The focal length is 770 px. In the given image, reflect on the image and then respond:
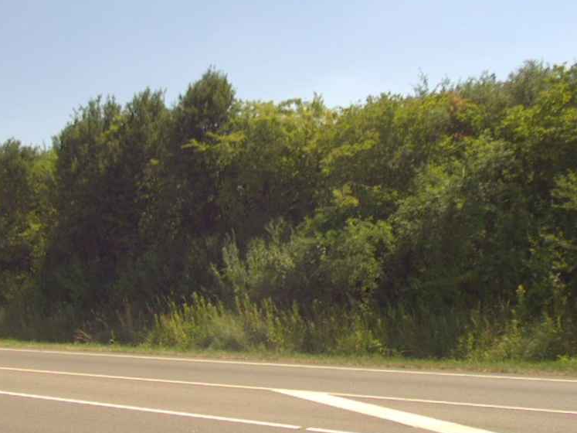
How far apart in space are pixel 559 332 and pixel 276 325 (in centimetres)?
658

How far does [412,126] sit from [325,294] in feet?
18.9

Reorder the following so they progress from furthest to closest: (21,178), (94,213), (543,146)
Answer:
(21,178)
(94,213)
(543,146)

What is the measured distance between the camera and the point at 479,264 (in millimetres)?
18032

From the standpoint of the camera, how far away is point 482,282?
18.7 metres

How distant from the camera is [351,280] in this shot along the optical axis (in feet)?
61.6

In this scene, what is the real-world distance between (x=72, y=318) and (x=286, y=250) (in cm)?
762

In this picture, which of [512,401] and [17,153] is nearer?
[512,401]

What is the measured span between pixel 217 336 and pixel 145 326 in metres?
3.41

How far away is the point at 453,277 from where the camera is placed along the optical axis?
18.1 m

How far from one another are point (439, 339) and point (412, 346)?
0.62m

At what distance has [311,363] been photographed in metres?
16.0

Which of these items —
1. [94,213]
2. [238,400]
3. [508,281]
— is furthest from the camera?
[94,213]

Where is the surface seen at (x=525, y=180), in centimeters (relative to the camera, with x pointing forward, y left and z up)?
(2135, -599, 86)

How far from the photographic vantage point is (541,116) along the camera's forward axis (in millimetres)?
19163

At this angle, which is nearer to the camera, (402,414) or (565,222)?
(402,414)

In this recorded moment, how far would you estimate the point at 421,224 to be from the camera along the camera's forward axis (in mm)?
18716

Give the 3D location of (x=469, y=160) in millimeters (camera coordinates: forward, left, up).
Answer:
(21859, -4696, 1406)

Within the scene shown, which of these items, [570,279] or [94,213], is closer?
[570,279]

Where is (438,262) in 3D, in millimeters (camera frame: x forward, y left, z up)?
(18781, -3401, -1063)

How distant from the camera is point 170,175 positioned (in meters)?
24.1

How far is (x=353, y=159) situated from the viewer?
21.6m

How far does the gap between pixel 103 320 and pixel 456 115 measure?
11.9 metres
